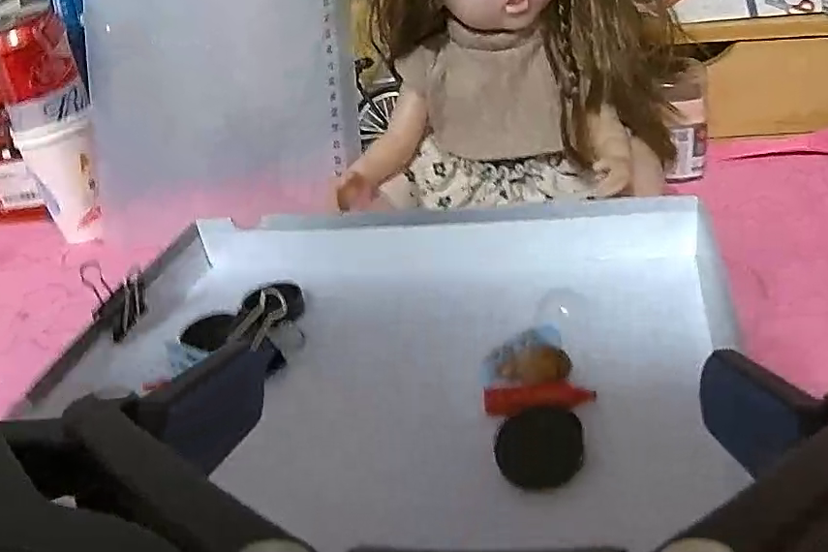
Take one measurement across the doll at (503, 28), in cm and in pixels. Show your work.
Real size ≈ 18.4 cm
Edge pixels: (372, 30), (671, 27)
Size in the image = √((671 - 372)² + (30 - 27)²) = 299 px
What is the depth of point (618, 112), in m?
0.42
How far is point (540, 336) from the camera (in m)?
0.31
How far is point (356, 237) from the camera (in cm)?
40.1
